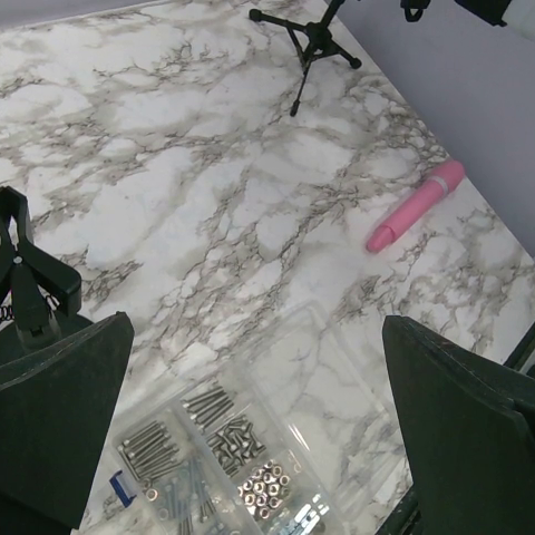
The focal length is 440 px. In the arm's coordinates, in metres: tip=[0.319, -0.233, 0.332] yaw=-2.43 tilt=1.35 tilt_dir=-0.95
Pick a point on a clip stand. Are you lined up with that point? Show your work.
Clip stand: pixel (19, 268)
Where the gripper would land, going straight down: (144, 428)
Offset right in the picture ≈ -0.093 m
Offset up in the picture ≈ 0.046 m
Picture right, in the arm's axes = (cos(yaw), sin(yaw)) = (cos(-2.43), sin(-2.43)) = (-0.757, -0.653)
Picture up, in the arm's axes = (-sin(yaw), cos(yaw)) = (0.653, -0.757)
Move = offset right × picture right + offset up × picture up = -0.093 × (-0.757, -0.653) + 0.046 × (0.653, -0.757) = (0.100, 0.026) m
New position = tip + move = (0.319, -0.233) + (0.100, 0.026) = (0.419, -0.207) m
Distance to move = √(0.100² + 0.026²) = 0.103 m
Lined up (within 0.02 m)? 0.103 ≥ 0.02, so no
